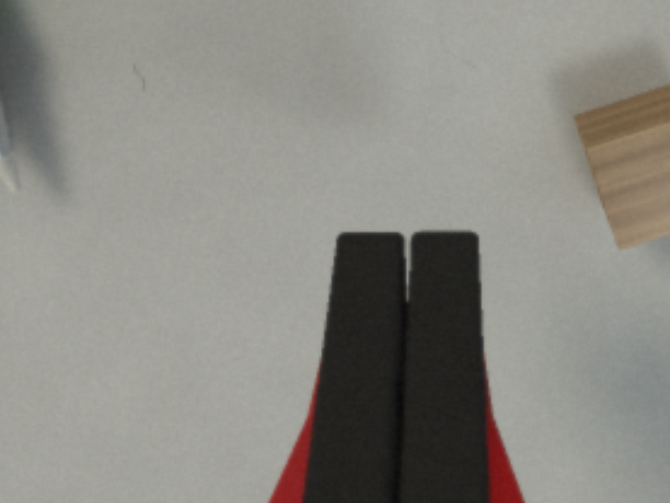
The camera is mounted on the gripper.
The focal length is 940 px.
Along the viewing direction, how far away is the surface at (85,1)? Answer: 168mm
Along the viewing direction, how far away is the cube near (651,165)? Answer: 147mm
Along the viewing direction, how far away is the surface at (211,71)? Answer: 170mm
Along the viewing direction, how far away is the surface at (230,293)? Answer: 189mm
